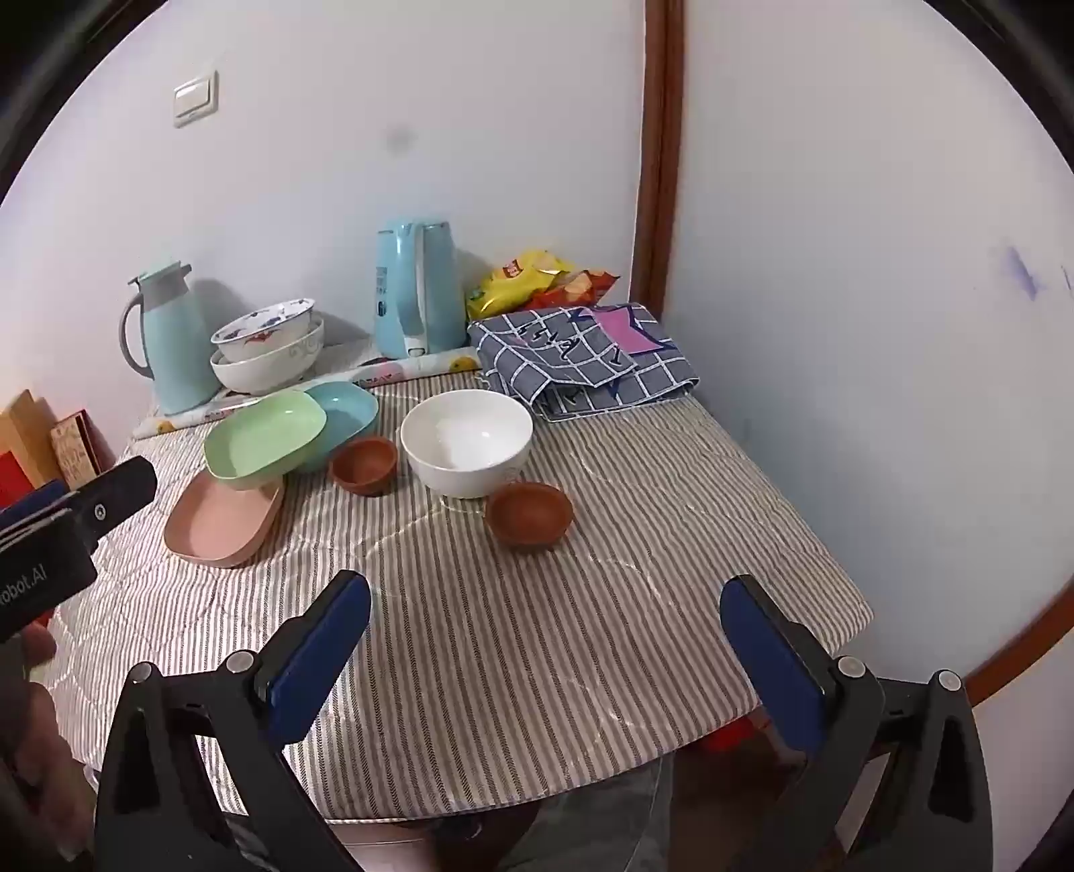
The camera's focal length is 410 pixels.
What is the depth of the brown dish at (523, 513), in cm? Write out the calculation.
True size: about 7.3 cm
Edge pixels: (484, 515), (573, 515)
Size in the image = 573 - 484 = 89 px
Distance = focal length * true size / size in the image = 410 * 7.3 / 89 = 33.6 cm
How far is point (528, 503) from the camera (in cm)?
35.9
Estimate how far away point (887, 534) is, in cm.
35.7
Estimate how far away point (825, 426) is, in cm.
44.2
